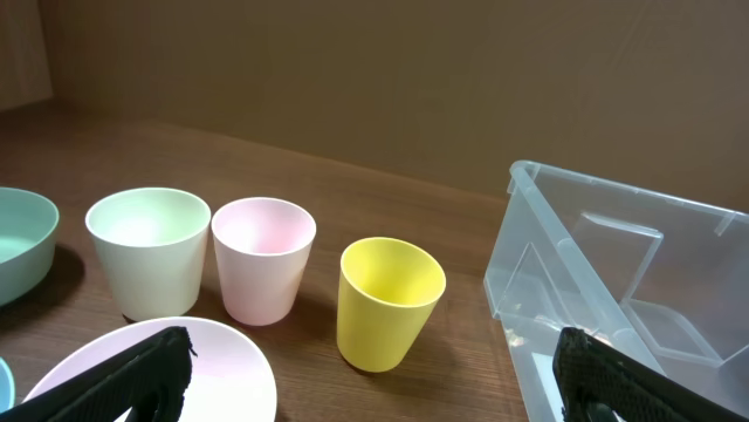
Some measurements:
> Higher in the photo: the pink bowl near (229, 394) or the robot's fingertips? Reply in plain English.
In the photo, the robot's fingertips appear higher than the pink bowl near (229, 394).
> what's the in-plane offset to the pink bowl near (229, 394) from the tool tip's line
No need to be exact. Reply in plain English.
The sideways and vertical offset from the gripper's axis to the pink bowl near (229, 394) is 9 centimetres left and 13 centimetres down.
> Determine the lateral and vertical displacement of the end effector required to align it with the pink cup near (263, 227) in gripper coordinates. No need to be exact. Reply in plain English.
The in-plane displacement from the gripper axis to the pink cup near (263, 227) amounts to 9 centimetres left and 8 centimetres down.
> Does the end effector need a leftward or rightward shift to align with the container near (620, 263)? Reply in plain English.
Measured against the claw, the container near (620, 263) lies right.
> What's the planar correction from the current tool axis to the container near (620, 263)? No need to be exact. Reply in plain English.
The in-plane displacement from the gripper axis to the container near (620, 263) amounts to 27 centimetres right and 16 centimetres down.
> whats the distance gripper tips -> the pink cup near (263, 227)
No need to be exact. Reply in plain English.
Measured from the fingertips, the pink cup near (263, 227) is 25 centimetres away.
